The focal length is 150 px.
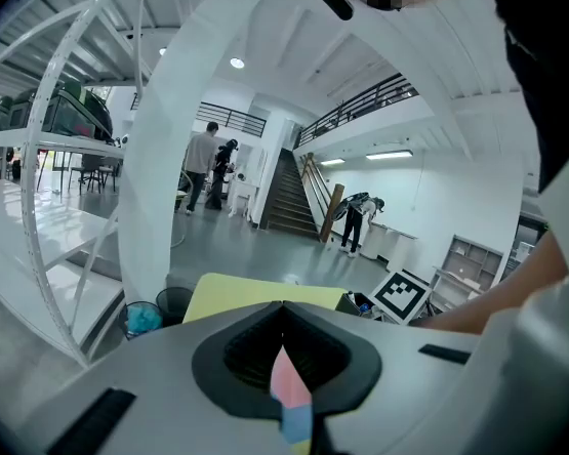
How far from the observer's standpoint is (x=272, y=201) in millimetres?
2758

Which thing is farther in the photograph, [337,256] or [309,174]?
[309,174]

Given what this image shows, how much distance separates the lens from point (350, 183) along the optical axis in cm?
418.6

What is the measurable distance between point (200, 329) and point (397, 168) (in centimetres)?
413.6

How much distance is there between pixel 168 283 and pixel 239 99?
19.753 feet

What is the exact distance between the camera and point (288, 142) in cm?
549.7

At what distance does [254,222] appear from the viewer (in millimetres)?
2715

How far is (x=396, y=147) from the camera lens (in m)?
2.745

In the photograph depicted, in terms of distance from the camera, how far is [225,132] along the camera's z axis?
184.09 inches

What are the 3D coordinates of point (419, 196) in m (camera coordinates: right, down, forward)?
(2.673, -0.613, 2.493)

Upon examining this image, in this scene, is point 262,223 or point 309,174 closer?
point 262,223

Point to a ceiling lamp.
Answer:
(238, 64)

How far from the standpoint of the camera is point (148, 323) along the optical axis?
1.815 ft

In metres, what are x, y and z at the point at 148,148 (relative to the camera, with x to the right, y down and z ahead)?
(-0.612, -0.359, 0.517)

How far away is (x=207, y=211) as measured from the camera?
2744mm

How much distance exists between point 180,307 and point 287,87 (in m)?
6.457

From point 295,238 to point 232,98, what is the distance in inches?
208.31

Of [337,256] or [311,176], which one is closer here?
[337,256]
